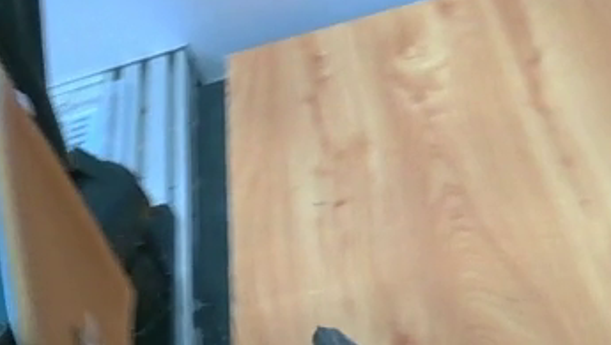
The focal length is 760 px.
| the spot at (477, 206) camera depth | 56.1 centimetres. |
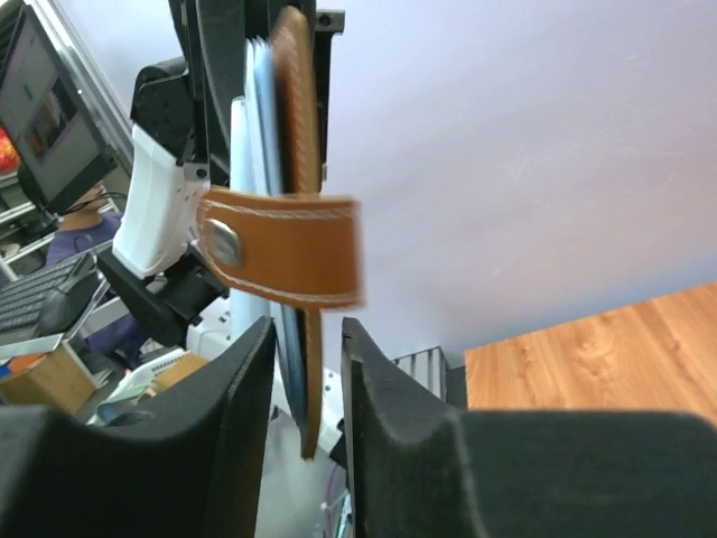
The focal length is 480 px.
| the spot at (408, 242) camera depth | 74.0 centimetres. |
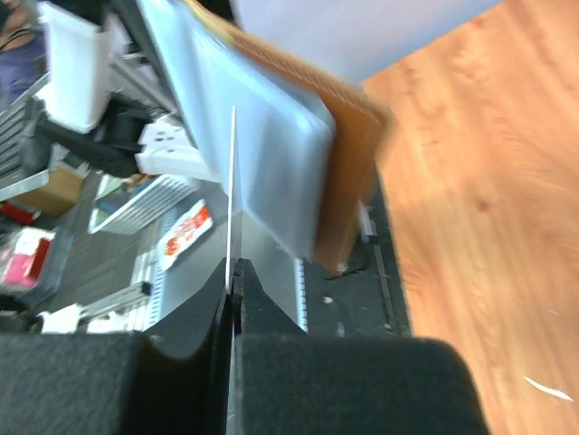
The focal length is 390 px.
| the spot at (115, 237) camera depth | 296.5 centimetres. |
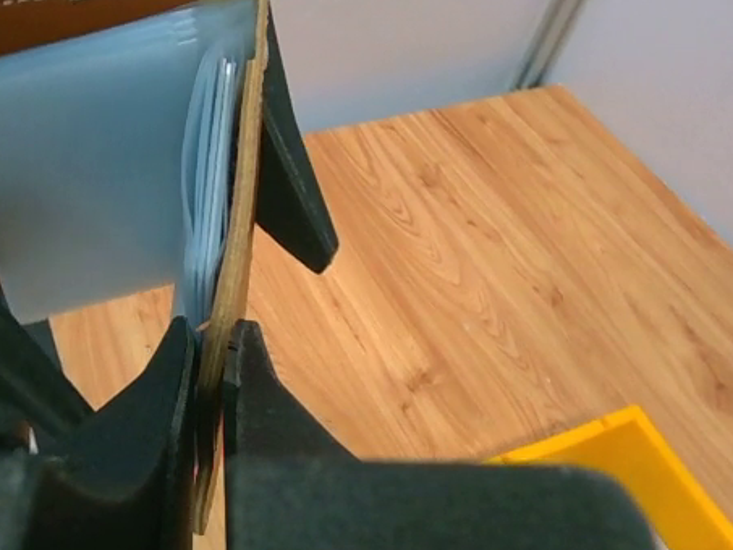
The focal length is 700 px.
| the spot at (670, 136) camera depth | 85.6 centimetres. |
